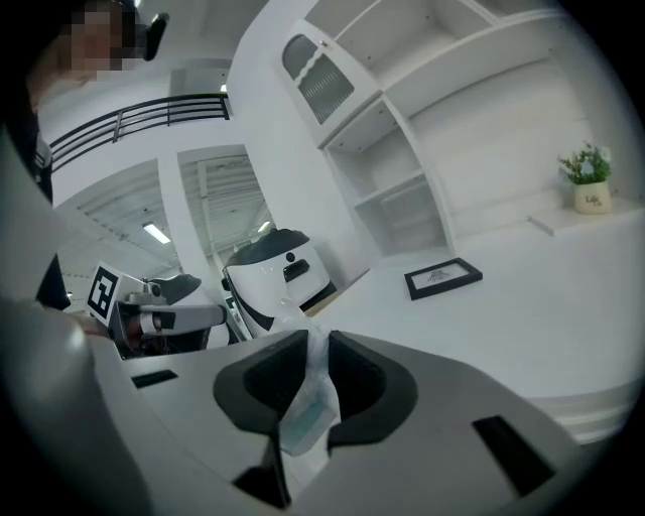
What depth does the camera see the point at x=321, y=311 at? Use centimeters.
Looks like 40.9 centimeters.
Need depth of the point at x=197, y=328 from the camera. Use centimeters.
That's 12.8 centimeters.
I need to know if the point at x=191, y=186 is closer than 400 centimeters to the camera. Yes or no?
Yes
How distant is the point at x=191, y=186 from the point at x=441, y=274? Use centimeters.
307.8 centimeters
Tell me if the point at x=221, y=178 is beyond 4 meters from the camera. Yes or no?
No
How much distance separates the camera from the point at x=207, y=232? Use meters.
Close to 3.799 meters.
